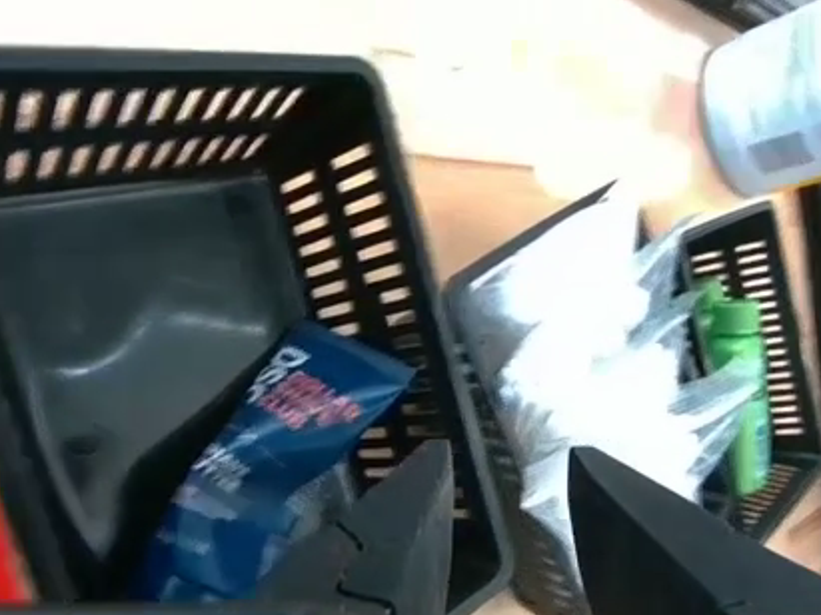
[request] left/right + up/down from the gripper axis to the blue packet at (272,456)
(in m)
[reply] left: 0.060 meters, down: 0.031 meters
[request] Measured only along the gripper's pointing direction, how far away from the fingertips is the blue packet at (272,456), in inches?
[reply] 2.4 inches
